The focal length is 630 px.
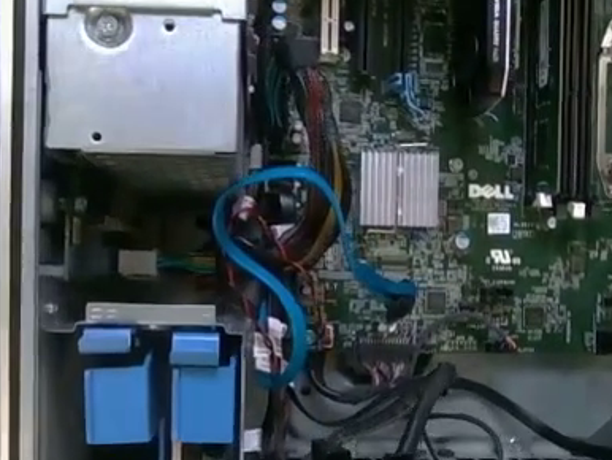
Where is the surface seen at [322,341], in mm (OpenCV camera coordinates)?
(9, 63, 349)

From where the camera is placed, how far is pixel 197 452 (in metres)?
0.21

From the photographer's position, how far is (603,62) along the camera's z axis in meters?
0.38

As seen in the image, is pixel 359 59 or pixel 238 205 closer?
pixel 238 205

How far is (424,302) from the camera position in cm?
35.9

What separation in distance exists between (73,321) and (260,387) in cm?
9.7

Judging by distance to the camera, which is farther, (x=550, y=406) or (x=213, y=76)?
(x=550, y=406)

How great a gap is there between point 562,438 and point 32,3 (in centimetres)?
32.2

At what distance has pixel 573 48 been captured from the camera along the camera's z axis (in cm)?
36.9

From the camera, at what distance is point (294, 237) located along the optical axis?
30.4cm

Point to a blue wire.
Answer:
(276, 286)

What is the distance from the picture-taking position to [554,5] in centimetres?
36.1

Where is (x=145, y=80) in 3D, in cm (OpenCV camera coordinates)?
(-5.2, -4.8, 20.7)

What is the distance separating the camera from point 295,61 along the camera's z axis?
0.29 meters

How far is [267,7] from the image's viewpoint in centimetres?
35.4

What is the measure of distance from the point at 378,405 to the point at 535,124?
0.597ft

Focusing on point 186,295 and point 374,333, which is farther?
point 374,333

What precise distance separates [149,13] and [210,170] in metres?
0.06
